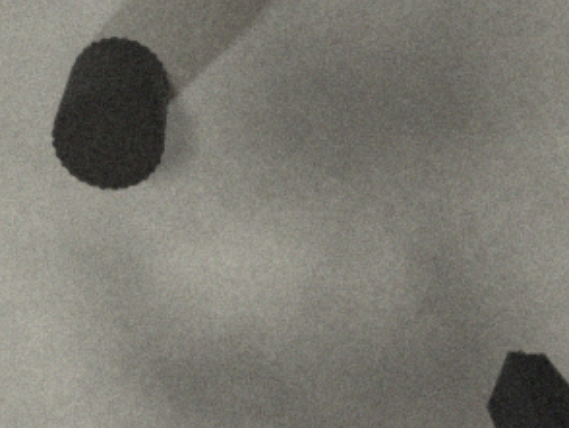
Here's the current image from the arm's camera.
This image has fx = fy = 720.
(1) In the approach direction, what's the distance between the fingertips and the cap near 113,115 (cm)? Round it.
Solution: 6
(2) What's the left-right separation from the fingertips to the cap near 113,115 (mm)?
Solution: left: 17
